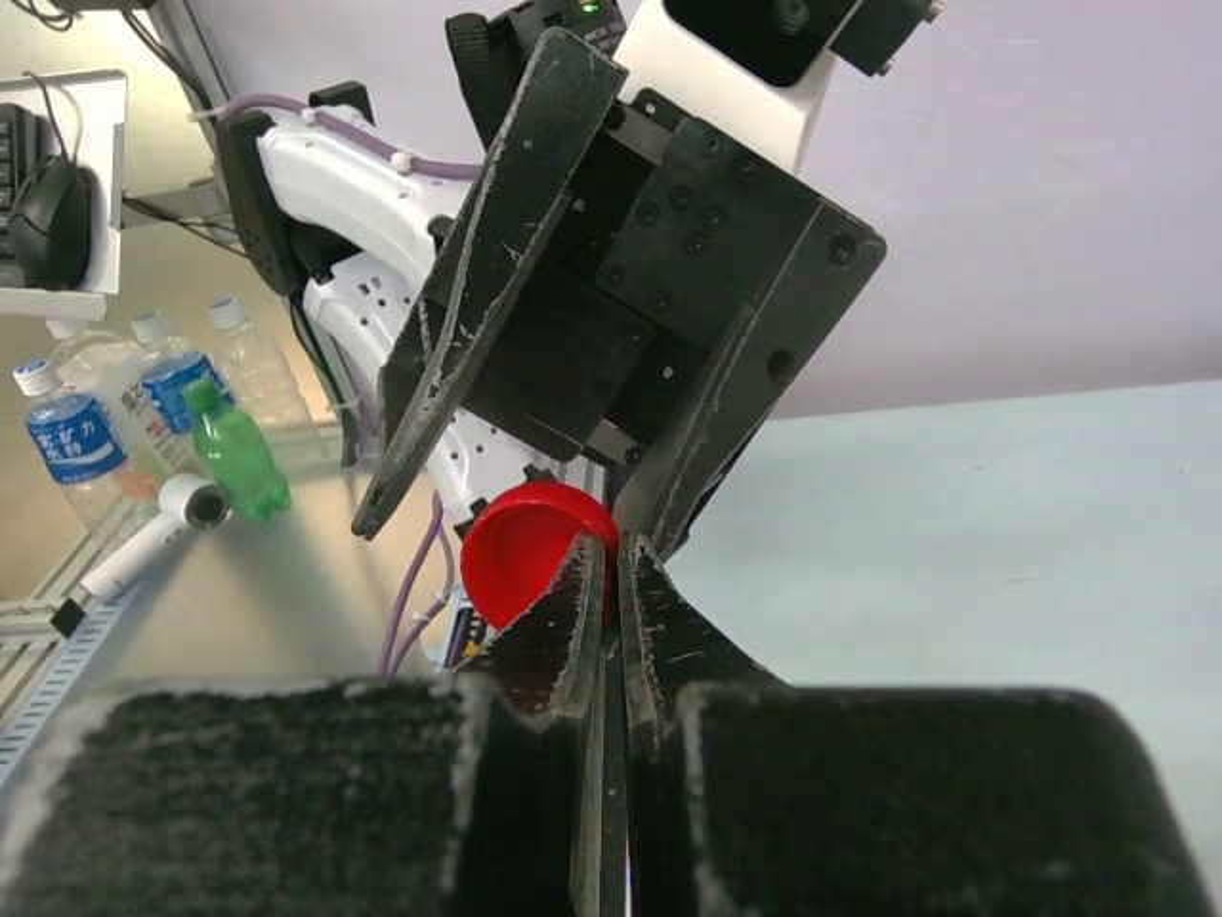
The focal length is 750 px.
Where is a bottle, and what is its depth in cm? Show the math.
Location: (231, 444)
Edges: (194, 381), (270, 516)
Span in pixels = sqrt((270 - 194)^2 + (516 - 381)^2) = 155 px
Actual span ≈ 16.1 cm
Depth = focal length * actual span / span in pixels = 750 * 16.1 / 155 = 77.9 cm
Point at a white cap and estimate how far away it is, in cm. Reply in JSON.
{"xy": [35, 377], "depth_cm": 71.2}
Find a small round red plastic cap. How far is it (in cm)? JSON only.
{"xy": [516, 545], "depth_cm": 15.6}
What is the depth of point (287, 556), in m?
0.76
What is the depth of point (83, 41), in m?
0.68
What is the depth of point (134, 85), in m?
0.69
